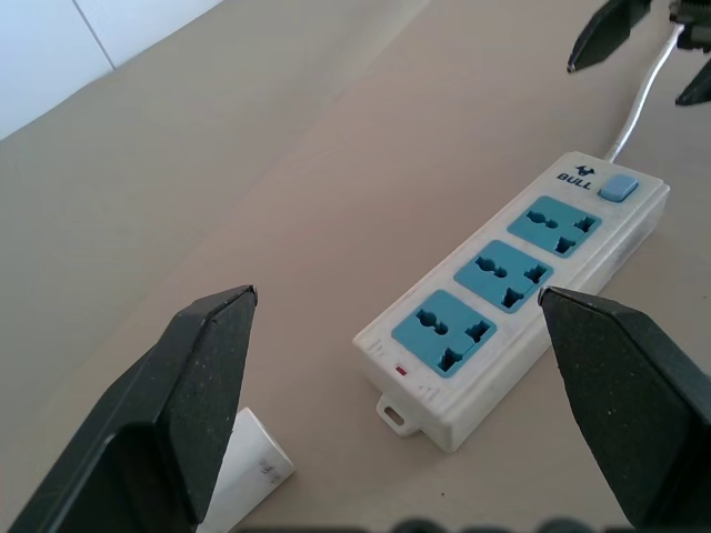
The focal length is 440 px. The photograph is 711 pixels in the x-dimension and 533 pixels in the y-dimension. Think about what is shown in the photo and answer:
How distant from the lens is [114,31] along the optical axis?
0.62 metres

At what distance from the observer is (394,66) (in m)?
0.46

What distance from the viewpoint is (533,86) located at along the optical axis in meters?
0.38

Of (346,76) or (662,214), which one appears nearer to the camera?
(662,214)

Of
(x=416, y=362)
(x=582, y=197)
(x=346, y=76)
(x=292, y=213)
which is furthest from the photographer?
(x=346, y=76)

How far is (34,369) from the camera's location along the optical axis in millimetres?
281

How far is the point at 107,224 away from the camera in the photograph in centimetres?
37.1

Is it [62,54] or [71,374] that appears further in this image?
[62,54]

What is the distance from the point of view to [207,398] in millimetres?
72

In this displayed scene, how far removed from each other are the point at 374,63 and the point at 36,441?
17.31 inches

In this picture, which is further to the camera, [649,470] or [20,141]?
[20,141]

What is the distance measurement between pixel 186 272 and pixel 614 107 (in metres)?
0.34

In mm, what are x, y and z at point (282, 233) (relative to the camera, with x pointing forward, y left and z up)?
(316, 51, 24)

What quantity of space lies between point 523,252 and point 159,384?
18.3cm

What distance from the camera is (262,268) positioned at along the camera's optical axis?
0.30 meters

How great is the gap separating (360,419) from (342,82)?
1.187 feet

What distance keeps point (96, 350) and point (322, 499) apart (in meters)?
0.18

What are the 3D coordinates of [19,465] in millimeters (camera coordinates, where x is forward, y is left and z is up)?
(236, 181, -108)

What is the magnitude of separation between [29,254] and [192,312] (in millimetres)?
378

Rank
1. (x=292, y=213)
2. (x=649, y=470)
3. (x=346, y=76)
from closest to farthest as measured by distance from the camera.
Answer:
(x=649, y=470)
(x=292, y=213)
(x=346, y=76)

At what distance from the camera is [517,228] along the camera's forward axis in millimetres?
220

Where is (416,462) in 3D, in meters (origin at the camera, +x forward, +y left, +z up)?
(0.194, -0.027, -0.086)

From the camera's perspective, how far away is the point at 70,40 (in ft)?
1.90
